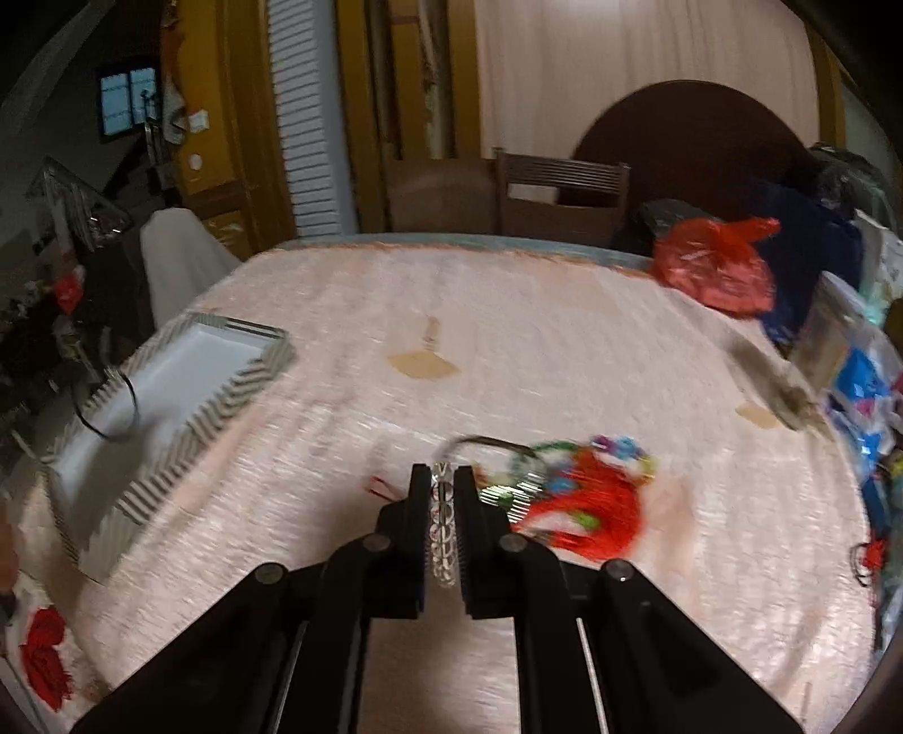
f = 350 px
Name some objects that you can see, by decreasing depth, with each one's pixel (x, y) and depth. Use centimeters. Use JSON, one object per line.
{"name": "brown wooden chair", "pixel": [459, 196], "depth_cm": 93.3}
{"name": "brown wooden chair", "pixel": [584, 226], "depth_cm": 84.0}

